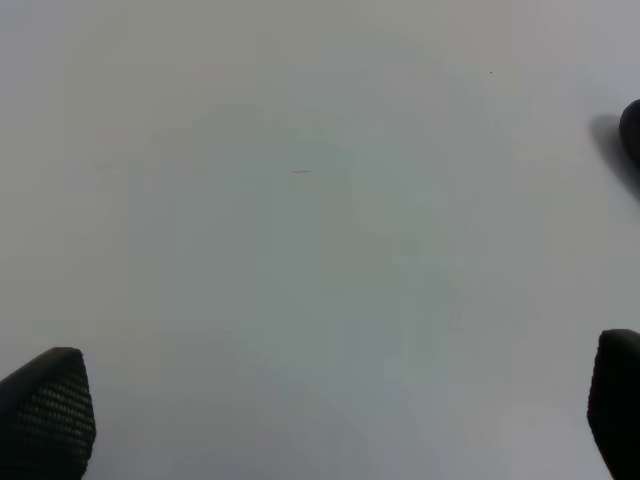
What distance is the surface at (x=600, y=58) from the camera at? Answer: 0.542 meters
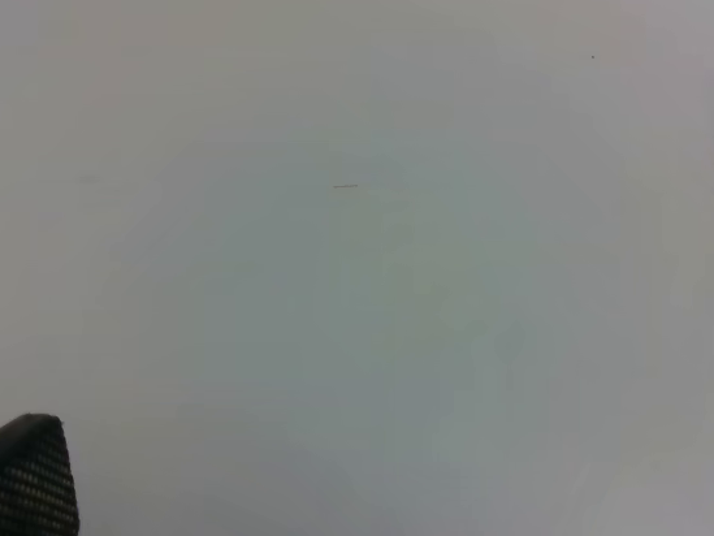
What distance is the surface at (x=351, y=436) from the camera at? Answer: 0.368 meters
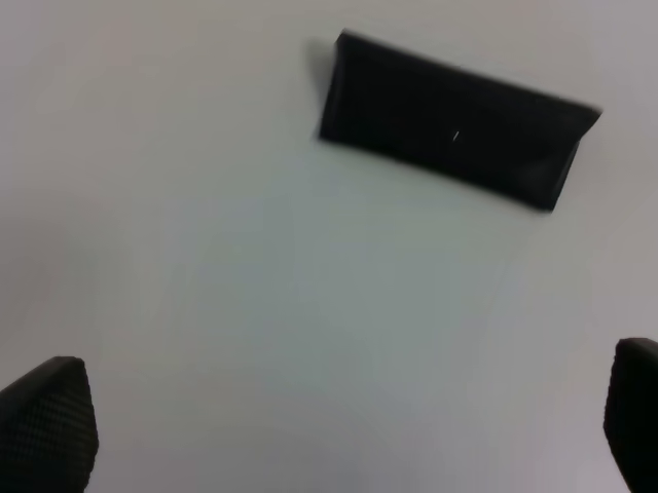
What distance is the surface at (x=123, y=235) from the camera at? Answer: 0.391 meters
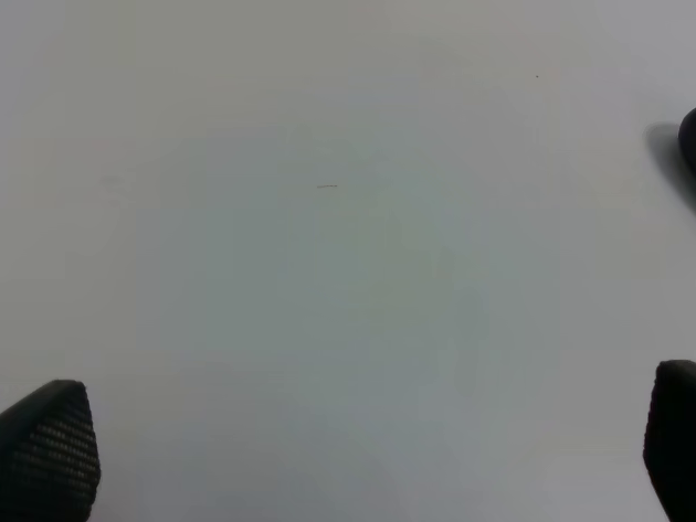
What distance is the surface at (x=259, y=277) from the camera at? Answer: 0.408 meters
